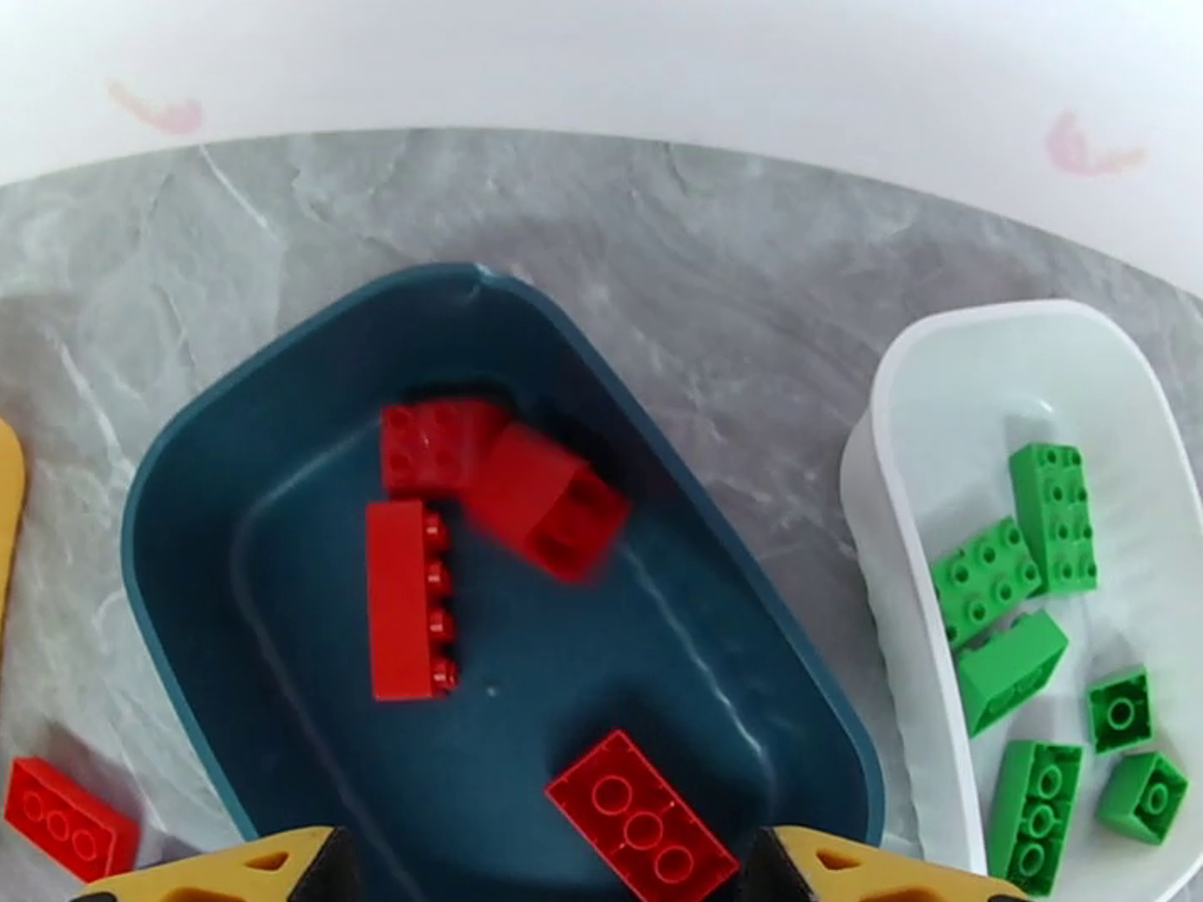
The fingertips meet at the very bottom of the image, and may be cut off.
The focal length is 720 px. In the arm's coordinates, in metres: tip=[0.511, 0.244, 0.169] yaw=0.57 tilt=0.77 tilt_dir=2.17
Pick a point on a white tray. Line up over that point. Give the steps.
White tray: pixel (935, 416)
Where the gripper would land: (564, 783)
Error right in the picture ~ 0.157 m
Error up in the picture ~ 0.134 m
Picture right, in the arm's axes = (cos(yaw), sin(yaw)) = (cos(0.57), sin(0.57)) = (0.842, 0.540)
Picture up, in the arm's axes = (-sin(yaw), cos(yaw)) = (-0.540, 0.842)
Move = error right * picture right + error up * picture up = 0.157 * (0.842, 0.540) + 0.134 * (-0.540, 0.842) = (0.060, 0.198) m
Goal = tip + move = (0.511, 0.244) + (0.060, 0.198) = (0.571, 0.442) m
Length of the move = sqrt(0.060**2 + 0.198**2) = 0.207 m
Lined up before the move (within 0.02 m)? 0.207 >= 0.02, so no
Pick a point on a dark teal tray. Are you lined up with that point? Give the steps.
Dark teal tray: pixel (173, 500)
Where the gripper would land: (564, 783)
Error right in the picture ~ -0.131 m
Error up in the picture ~ 0.087 m
Picture right, in the arm's axes = (cos(yaw), sin(yaw)) = (cos(0.57), sin(0.57)) = (0.842, 0.540)
Picture up, in the arm's axes = (-sin(yaw), cos(yaw)) = (-0.540, 0.842)
Move = error right * picture right + error up * picture up = -0.131 * (0.842, 0.540) + 0.087 * (-0.540, 0.842) = (-0.157, 0.003) m
Goal = tip + move = (0.511, 0.244) + (-0.157, 0.003) = (0.354, 0.247) m
Length of the move = sqrt((-0.157)**2 + 0.003**2) = 0.157 m
Lined up (within 0.02 m)? 0.157 >= 0.02, so no
